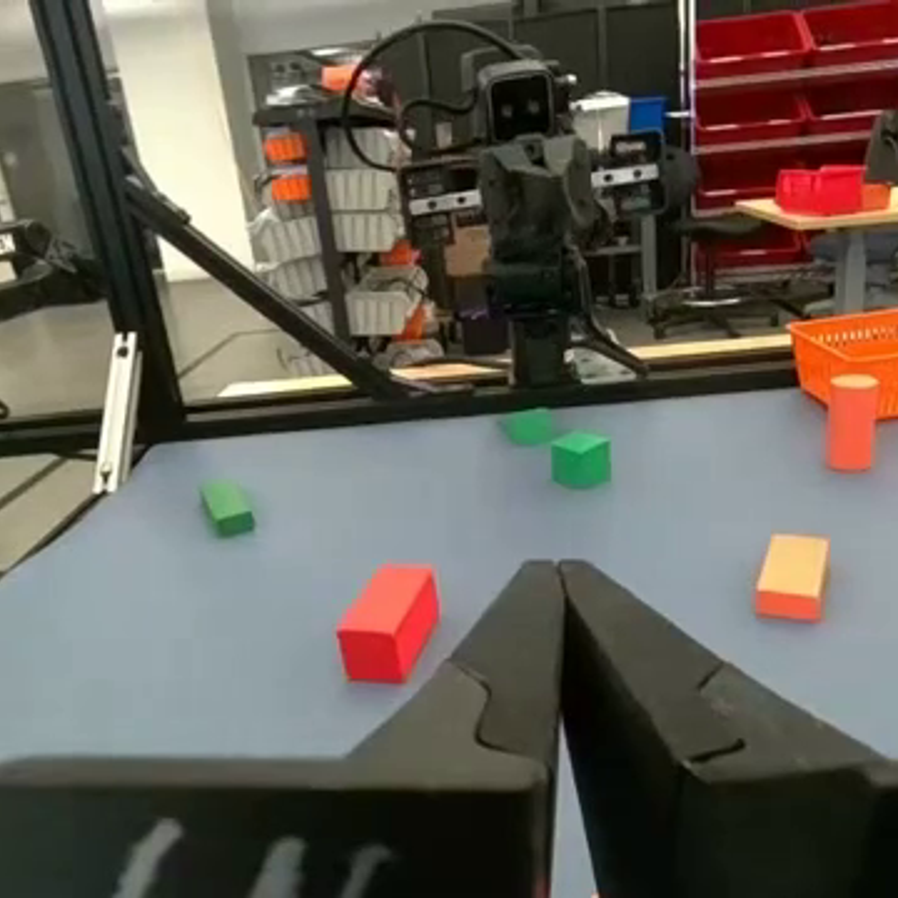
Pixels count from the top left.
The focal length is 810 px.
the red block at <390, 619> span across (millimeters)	38
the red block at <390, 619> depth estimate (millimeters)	379
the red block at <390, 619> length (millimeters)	64
